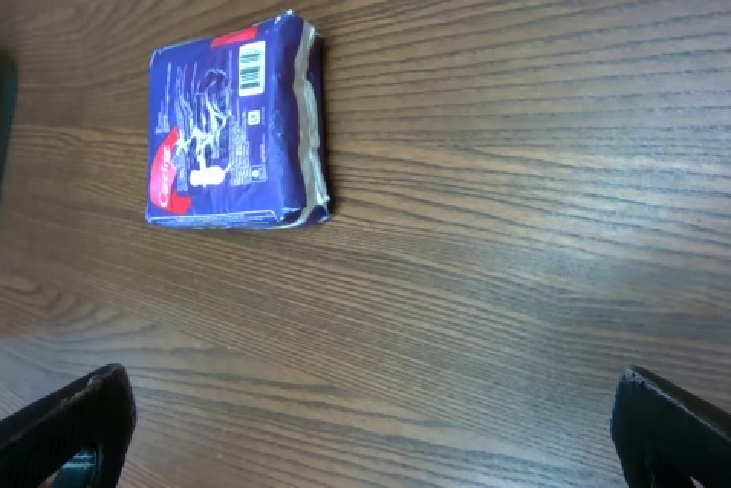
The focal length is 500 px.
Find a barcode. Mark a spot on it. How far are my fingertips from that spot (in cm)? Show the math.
Where the fingertips would meet: pixel (369, 392), depth ≈ 9.5 cm
Barcode: pixel (250, 51), depth ≈ 30.3 cm
Forward = object depth - fingertip depth = 30.3 - 9.5 = 20.8 cm
Right of the fingertips ≈ -7.3 cm
Down from the fingertips ≈ -13.2 cm
Straight-line distance = √(forward² + right² + down²) = √(20.8² + (-7.3)² + (-13.2)²) = 25.7 cm
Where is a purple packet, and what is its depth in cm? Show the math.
Pixel: (237, 169)
Opposite edges: (237, 32), (237, 227)
Apparent span = 227 - 32 = 195 px
Real span ≈ 12.1 cm
Depth = focal length · real span / apparent span = 500 · 12.1 / 195 = 31.0 cm
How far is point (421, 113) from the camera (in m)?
0.310
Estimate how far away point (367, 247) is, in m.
0.324
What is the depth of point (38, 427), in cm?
7.0
